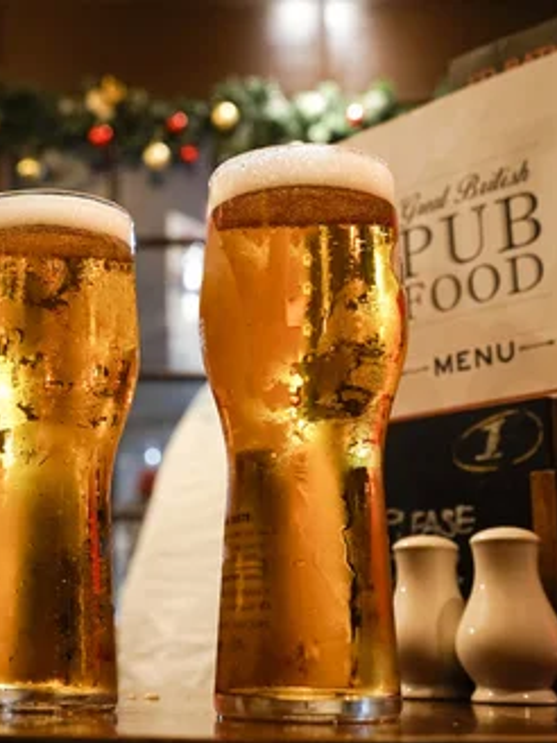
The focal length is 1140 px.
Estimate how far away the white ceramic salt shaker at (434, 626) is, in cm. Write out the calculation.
Opposite edges: (425, 535), (434, 699)
Actual size ≈ 11.5 cm
Apparent size = sqrt((434 - 425)^2 + (699 - 535)^2) = 164 px
Depth = focal length * actual size / apparent size = 1140 * 11.5 / 164 = 79.9 cm
